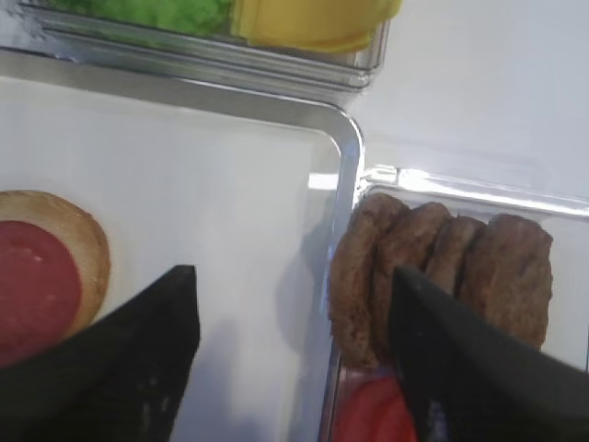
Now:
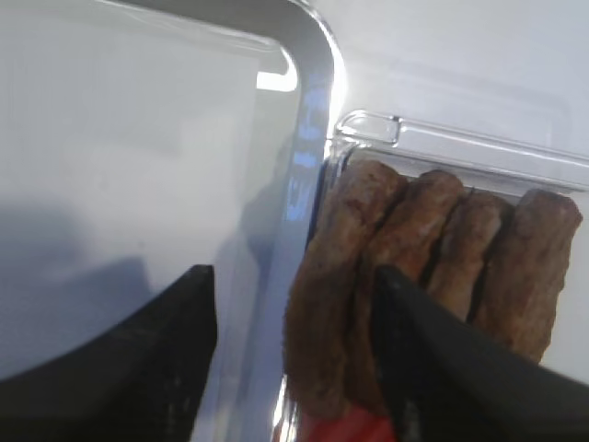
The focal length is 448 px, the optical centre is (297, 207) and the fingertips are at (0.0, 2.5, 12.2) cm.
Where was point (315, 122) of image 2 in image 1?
[348, 176]
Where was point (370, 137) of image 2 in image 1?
[382, 181]
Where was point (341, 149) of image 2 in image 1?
[363, 188]
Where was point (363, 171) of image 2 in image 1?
[374, 196]
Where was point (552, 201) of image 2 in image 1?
[513, 218]
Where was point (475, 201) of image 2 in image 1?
[457, 220]
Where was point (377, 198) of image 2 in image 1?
[384, 210]
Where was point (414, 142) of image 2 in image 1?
[412, 183]
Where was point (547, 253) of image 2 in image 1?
[506, 249]
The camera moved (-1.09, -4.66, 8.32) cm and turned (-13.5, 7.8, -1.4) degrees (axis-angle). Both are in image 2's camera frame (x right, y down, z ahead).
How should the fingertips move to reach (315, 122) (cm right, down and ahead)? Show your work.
In image 1: (348, 176)
Lens distortion: small
With the camera's turn undone = (348, 176) rotated by (13.5, -7.8, 1.4) degrees = (290, 67)
Shift in y = 67 − 122 = -55 px
Pixels from centre = 67 − 207 = -140 px
Depth = (focal length × move down − pixels from centre × move ahead) / shift = (448 × (-4.66) − (-140) × 8.32) / (-55) = (-2087.68 − (-1164.8)) / (-55) = -922.88 / (-55) = 16.8 cm
Right of the camera = (x − centre x) × depth / focal length = (315 − 297) × 16.8 / 448 = 0.7 cm
Down from the camera = (y − centre y) × depth / focal length = (122 − 207) × 16.8 / 448 = -3.2 cm
From the fingertips = (right, down, depth) − fingertips = (0.7, -3.2, 16.8) − (0.0, 2.5, 12.2) = (0.7, -5.7, 4.6) cm
Between the fingers? no
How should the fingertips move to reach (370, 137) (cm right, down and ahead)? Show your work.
In image 1: (382, 181)
Lens distortion: small
With the camera's turn undone = (382, 181) rotated by (13.5, -7.8, 1.4) degrees = (324, 74)
Shift in y = 74 − 137 = -63 px
Pixels from centre = 74 − 207 = -133 px
Depth = (focal length × move down − pixels from centre × move ahead) / shift = (448 × (-4.66) − (-133) × 8.32) / (-63) = (-2087.68 − (-1106.56)) / (-63) = -981.12 / (-63) = 15.6 cm
Right of the camera = (x − centre x) × depth / focal length = (370 − 297) × 15.6 / 448 = 2.5 cm
Down from the camera = (y − centre y) × depth / focal length = (137 − 207) × 15.6 / 448 = -2.4 cm
From the fingertips = (right, down, depth) − fingertips = (2.5, -2.4, 15.6) − (0.0, 2.5, 12.2) = (2.5, -4.9, 3.4) cm
Between the fingers? no
